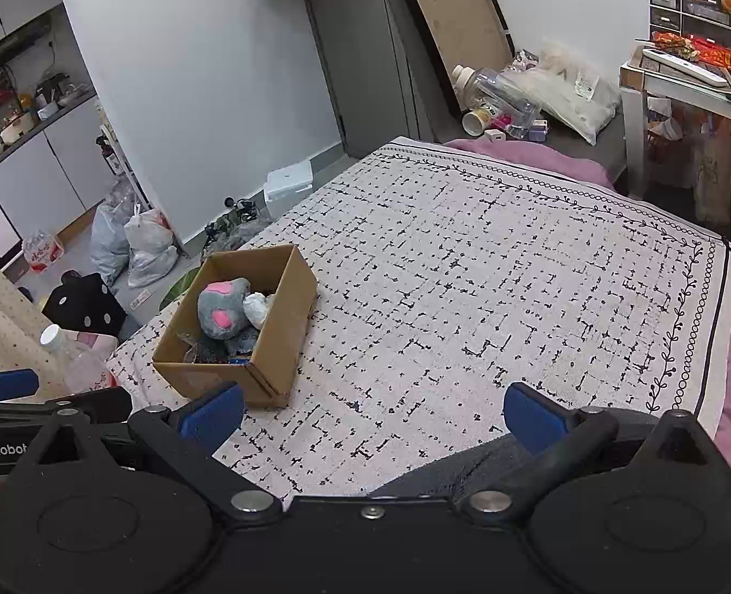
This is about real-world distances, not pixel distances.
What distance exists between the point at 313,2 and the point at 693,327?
1.796m

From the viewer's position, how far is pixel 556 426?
0.297 ft

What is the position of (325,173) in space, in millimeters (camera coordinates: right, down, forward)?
(-195, -590, 1874)

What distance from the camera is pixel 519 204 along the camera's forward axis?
2.078 feet

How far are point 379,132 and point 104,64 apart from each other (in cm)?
121.9

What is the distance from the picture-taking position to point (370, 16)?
50.43 inches

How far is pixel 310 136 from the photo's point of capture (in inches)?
71.00

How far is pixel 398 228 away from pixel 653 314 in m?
0.419

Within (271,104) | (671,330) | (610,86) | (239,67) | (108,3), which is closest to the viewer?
(671,330)

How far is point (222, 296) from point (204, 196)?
124.2 centimetres

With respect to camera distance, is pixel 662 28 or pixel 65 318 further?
pixel 65 318

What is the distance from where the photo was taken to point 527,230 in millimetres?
586

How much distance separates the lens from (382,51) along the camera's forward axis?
4.504 ft

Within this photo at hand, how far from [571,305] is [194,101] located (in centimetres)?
153.7

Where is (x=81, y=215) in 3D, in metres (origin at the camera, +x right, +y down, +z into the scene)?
(-1.883, -0.523, 2.168)

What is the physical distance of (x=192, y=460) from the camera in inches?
2.65

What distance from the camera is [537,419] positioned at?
101 millimetres

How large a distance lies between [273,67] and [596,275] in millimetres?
1581

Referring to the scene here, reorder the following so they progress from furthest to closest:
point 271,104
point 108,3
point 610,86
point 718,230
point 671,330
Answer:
point 271,104 > point 108,3 > point 610,86 > point 718,230 > point 671,330

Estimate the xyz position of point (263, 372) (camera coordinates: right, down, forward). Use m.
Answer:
(-0.112, 0.083, 0.431)

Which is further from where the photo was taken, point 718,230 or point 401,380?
point 718,230

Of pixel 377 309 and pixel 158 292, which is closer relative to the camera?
pixel 377 309

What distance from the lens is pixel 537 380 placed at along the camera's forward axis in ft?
1.345
